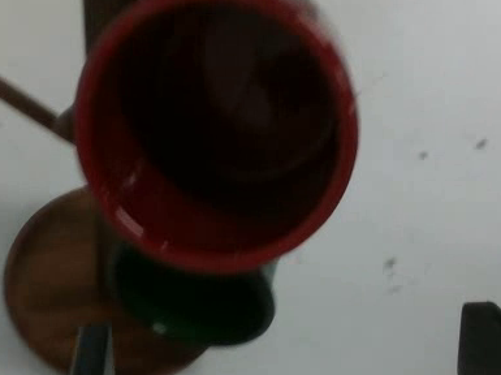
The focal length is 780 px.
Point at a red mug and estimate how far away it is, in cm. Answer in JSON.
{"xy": [219, 126], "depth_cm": 35.0}
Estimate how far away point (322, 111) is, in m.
0.328
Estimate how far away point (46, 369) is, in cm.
47.1
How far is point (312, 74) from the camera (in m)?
0.318
